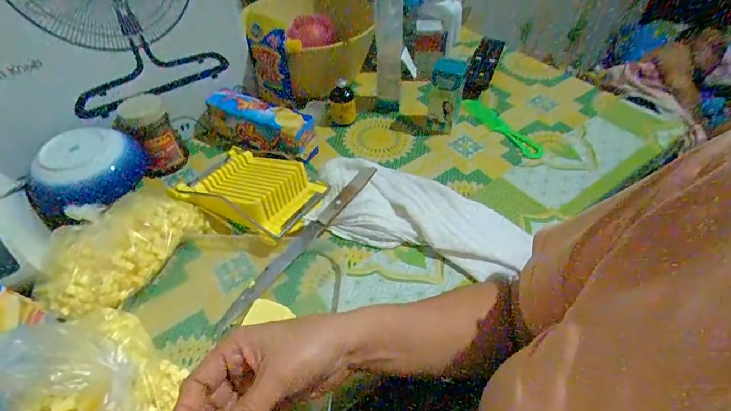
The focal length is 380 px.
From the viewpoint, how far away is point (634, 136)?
59.9cm

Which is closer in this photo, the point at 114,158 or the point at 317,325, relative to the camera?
the point at 317,325

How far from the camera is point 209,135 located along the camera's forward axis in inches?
24.60

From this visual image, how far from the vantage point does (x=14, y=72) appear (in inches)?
17.98

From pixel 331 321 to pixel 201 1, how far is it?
1.618ft

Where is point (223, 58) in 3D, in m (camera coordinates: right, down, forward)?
(-0.223, -0.231, 0.596)

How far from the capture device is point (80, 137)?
47.2 cm

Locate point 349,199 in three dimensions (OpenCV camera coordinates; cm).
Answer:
(-2.0, -0.7, 49.1)

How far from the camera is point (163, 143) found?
54.5 centimetres

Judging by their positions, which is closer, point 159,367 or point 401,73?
point 159,367

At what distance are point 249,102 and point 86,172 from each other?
233mm

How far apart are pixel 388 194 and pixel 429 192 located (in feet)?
0.176

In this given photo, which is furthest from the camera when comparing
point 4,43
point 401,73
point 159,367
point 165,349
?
point 401,73

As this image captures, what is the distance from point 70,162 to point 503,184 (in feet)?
1.862

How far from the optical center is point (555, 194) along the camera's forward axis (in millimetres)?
532

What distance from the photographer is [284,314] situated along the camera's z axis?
395 mm

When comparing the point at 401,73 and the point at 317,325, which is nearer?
the point at 317,325

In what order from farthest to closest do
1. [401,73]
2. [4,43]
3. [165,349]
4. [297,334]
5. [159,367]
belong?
[401,73]
[4,43]
[165,349]
[159,367]
[297,334]

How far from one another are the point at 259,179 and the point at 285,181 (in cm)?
4.3

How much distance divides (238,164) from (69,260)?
226mm

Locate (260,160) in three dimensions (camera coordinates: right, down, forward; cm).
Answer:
(-15.1, -6.5, 54.4)

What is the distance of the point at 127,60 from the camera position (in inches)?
20.40

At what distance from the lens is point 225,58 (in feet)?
1.962
